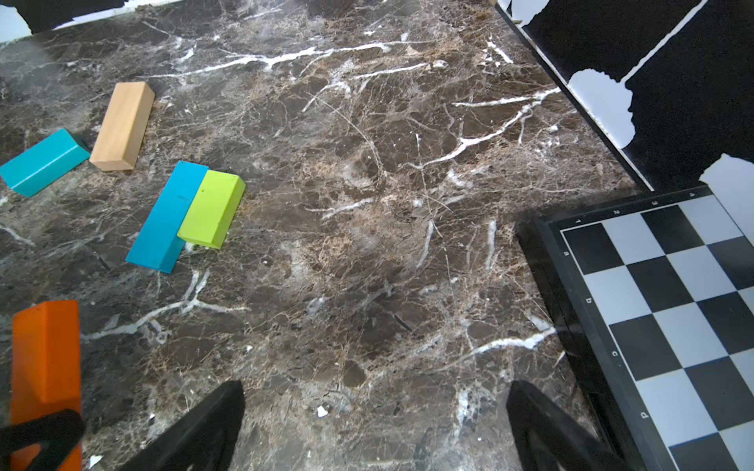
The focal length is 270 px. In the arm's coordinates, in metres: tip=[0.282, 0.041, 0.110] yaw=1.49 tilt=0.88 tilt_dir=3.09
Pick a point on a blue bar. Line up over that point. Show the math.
Blue bar: at (158, 246)
Going straight down, the gripper lands at: (379, 379)
Error right in the picture ≈ -0.176 m
Error up in the picture ≈ 0.088 m
Picture right, in the arm's axes = (cos(yaw), sin(yaw)) = (cos(1.49), sin(1.49)) = (0.081, 0.997)
Picture up, in the arm's axes = (-sin(yaw), cos(yaw)) = (-0.997, 0.081)
Move = error right × picture right + error up × picture up = -0.176 × (0.081, 0.997) + 0.088 × (-0.997, 0.081) = (-0.102, -0.168) m
Target = tip + move = (0.282, 0.041) + (-0.102, -0.168) = (0.180, -0.127) m
Length of the move = √((-0.102)² + (-0.168)²) = 0.197 m
Lined up already (within 0.02 m)? 0.197 ≥ 0.02, so no
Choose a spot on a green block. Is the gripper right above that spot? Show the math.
Green block: at (210, 213)
Going straight down, the gripper lands at: (379, 379)
Error right in the picture ≈ -0.141 m
Error up in the picture ≈ 0.116 m
Picture right, in the arm's axes = (cos(yaw), sin(yaw)) = (cos(1.49), sin(1.49)) = (0.081, 0.997)
Picture up, in the arm's axes = (-sin(yaw), cos(yaw)) = (-0.997, 0.081)
Move = error right × picture right + error up × picture up = -0.141 × (0.081, 0.997) + 0.116 × (-0.997, 0.081) = (-0.127, -0.131) m
Target = tip + move = (0.282, 0.041) + (-0.127, -0.131) = (0.155, -0.090) m
Length of the move = √((-0.127)² + (-0.131)²) = 0.182 m
Lined up (within 0.02 m)? 0.182 ≥ 0.02, so no
